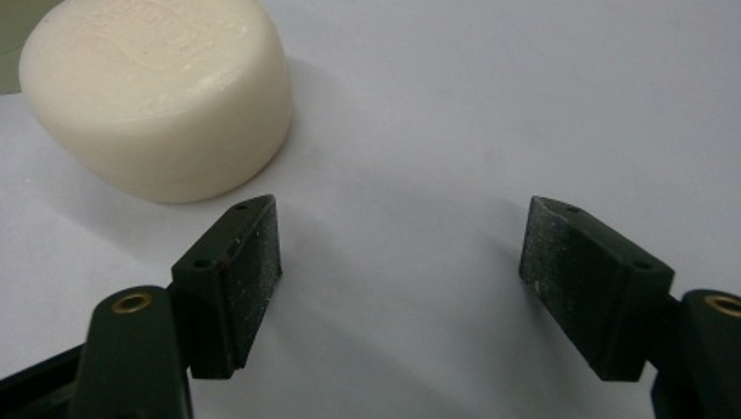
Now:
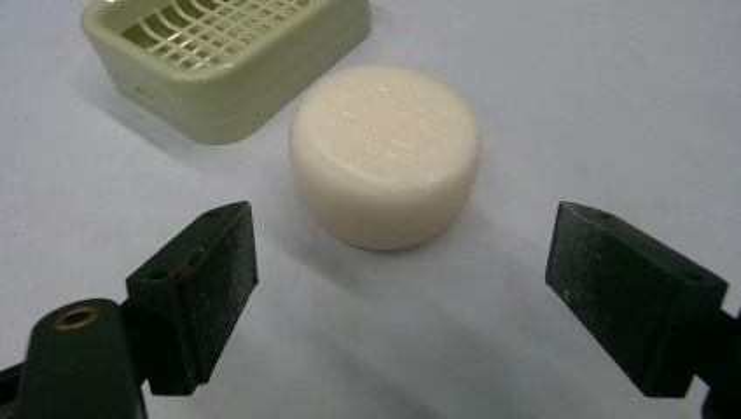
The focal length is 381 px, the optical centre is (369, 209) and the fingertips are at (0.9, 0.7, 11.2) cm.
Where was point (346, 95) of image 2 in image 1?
[97, 9]
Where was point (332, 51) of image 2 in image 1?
out of view
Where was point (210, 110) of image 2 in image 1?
out of view
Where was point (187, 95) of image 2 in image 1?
out of view
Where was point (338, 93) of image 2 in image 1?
[85, 9]
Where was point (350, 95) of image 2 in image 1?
[102, 9]
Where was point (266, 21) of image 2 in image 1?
out of view
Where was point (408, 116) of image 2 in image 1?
[174, 26]
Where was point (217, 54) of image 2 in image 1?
out of view
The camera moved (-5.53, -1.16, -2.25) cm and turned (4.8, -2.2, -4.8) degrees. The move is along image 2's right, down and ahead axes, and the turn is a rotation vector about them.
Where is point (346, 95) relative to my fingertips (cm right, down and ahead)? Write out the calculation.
Same point in image 1: (97, 9)
Lens distortion: small
With the camera's turn undone = (97, 9) rotated by (-4.8, 2.2, 4.8) degrees = (144, 33)
Disparity in x = 144 - 346 = -202 px
Pixels from centre = 144 - 369 = -225 px
Depth = (focal length * move right - pixels from centre * move ahead) / disparity = (381 * (-5.53) - (-225) * (-2.25)) / (-202) = (-2106.93 - 506.25) / (-202) = -2613.18 / (-202) = 12.9 cm
Right of the camera = (x - centre x) * depth / focal length = (346 - 369) * 12.9 / 381 = -0.8 cm
Down from the camera = (y - centre y) * depth / focal length = (95 - 209) * 12.9 / 381 = -3.9 cm
From the fingertips = (right, down, depth) - fingertips = (-0.8, -3.9, 12.9) - (0.9, 0.7, 11.2) = (-1.7, -4.6, 1.7) cm
Between the fingers? no
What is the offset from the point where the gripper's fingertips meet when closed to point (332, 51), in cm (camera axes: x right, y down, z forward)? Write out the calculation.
Same point in image 1: out of view, so can't triangulate
Depth ≈ 18.8 cm
Right of the camera = (x - centre x) * depth / focal length = (332 - 369) * 18.8 / 381 = -1.8 cm
Down from the camera = (y - centre y) * depth / focal length = (51 - 209) * 18.8 / 381 = -7.8 cm
From the fingertips = (right, down, depth) - fingertips = (-1.8, -7.8, 18.8) - (0.9, 0.7, 11.2) = (-2.7, -8.5, 7.6) cm
Between the fingers? no
